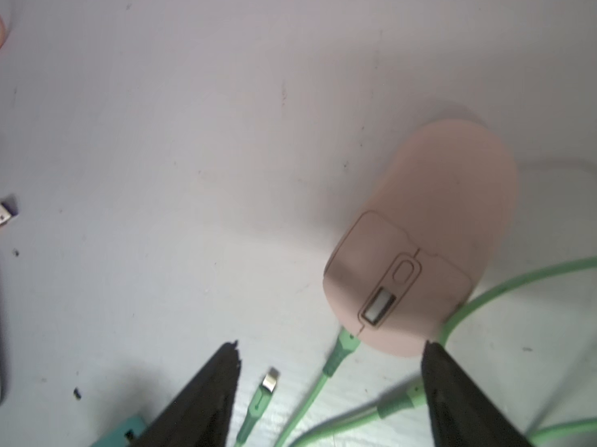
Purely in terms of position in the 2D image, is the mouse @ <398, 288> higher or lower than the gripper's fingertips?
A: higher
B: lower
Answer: A
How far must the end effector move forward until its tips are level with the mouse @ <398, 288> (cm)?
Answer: 2.1 centimeters
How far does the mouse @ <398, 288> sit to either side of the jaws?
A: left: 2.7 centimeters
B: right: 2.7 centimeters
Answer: B
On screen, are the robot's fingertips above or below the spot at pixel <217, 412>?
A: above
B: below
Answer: A
